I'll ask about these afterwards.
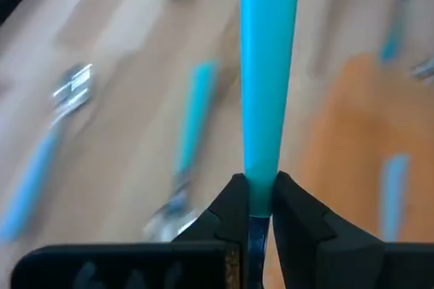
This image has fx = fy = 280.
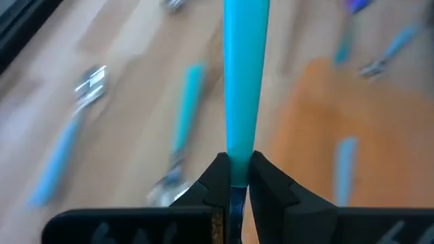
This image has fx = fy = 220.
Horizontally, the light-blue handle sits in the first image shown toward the left.
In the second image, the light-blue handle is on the left.
